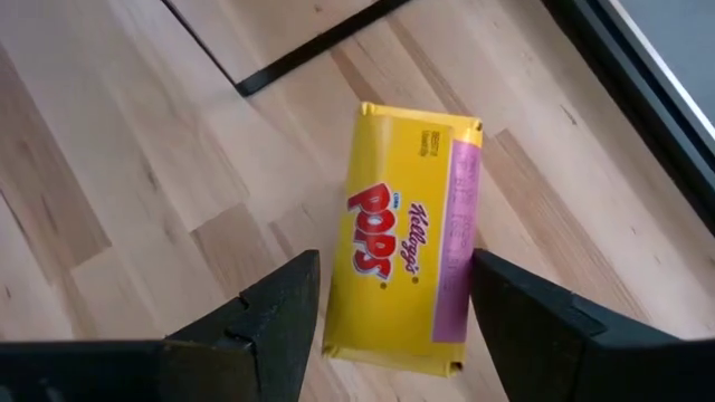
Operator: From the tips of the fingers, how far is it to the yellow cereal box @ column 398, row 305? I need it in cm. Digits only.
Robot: 1.6
